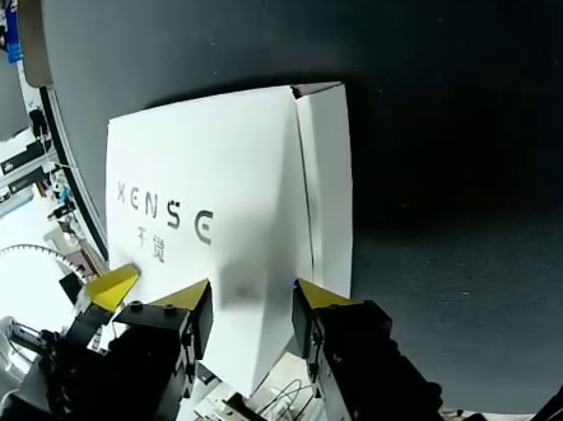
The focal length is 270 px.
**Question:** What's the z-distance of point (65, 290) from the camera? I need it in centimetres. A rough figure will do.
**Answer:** approx. 230 centimetres

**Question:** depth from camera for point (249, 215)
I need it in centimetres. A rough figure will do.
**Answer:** approx. 11 centimetres

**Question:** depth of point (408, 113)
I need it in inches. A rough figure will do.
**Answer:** approx. 4 inches

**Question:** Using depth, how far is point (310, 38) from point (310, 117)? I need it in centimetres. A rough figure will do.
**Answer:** approx. 5 centimetres

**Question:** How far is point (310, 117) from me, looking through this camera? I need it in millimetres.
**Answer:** approx. 91 millimetres

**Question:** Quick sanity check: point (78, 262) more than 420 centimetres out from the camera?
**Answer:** no

